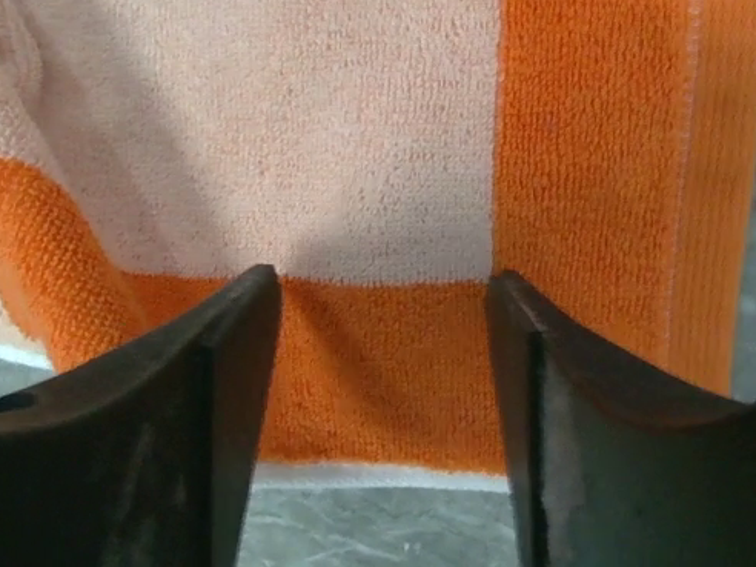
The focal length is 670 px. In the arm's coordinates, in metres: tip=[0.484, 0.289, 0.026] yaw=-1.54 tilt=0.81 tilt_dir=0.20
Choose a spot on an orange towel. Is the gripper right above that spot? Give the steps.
Orange towel: at (145, 63)
Where the gripper would land: (386, 280)
Gap right in the picture ≈ -0.057 m
Gap up in the picture ≈ 0.050 m
Picture right, in the arm's axes = (cos(yaw), sin(yaw)) = (cos(-1.54), sin(-1.54)) = (0.031, -1.000)
Picture up, in the arm's axes = (-sin(yaw), cos(yaw)) = (1.000, 0.031)
Move = gap right × picture right + gap up × picture up = -0.057 × (0.031, -1.000) + 0.050 × (1.000, 0.031) = (0.048, 0.059) m
Goal = tip + move = (0.484, 0.289) + (0.048, 0.059) = (0.532, 0.348) m
Length of the move = √(0.048² + 0.059²) = 0.076 m
Lined up (within 0.02 m)? 0.076 ≥ 0.02, so no
